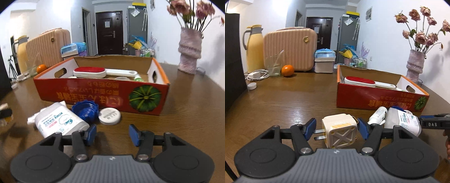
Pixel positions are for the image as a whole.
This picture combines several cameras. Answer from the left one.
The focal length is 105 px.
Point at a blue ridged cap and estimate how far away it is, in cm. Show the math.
Pixel: (85, 111)
Edges: (77, 102), (98, 118)
Span in the image = √((98 − 77)² + (118 − 102)²) = 26 px
Actual span ≈ 4.9 cm
Distance = focal length × actual span ÷ span in the image = 105 × 4.9 ÷ 26 = 19.8 cm
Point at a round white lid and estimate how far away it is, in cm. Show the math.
Pixel: (109, 116)
Edges: (98, 116), (120, 116)
Span in the image = 120 − 98 = 22 px
Actual span ≈ 4.1 cm
Distance = focal length × actual span ÷ span in the image = 105 × 4.1 ÷ 22 = 19.6 cm
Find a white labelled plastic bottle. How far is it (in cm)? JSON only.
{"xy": [60, 121], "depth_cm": 13.4}
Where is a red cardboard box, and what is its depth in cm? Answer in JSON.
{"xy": [98, 95], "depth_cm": 19.9}
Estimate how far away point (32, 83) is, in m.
0.38
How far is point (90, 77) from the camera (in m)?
0.34
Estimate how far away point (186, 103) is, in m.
0.23
